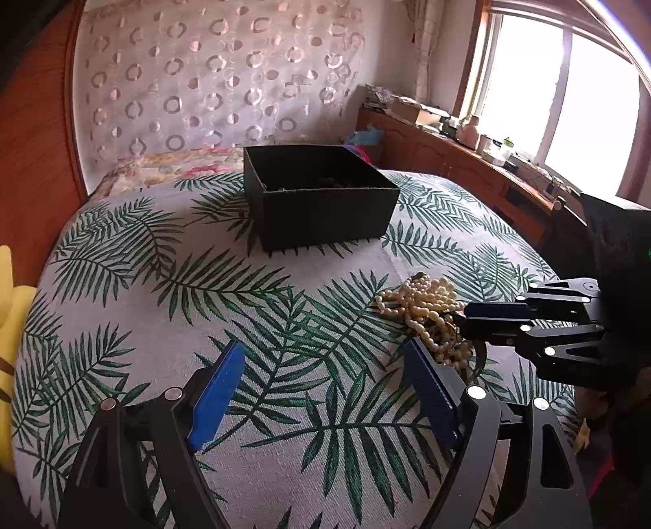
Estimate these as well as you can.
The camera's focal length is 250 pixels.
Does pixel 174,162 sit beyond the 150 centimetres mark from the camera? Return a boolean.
False
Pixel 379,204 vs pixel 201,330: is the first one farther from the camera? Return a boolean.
True
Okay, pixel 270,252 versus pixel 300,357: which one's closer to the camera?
pixel 300,357
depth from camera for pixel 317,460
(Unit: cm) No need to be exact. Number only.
10
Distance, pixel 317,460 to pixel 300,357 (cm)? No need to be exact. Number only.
6
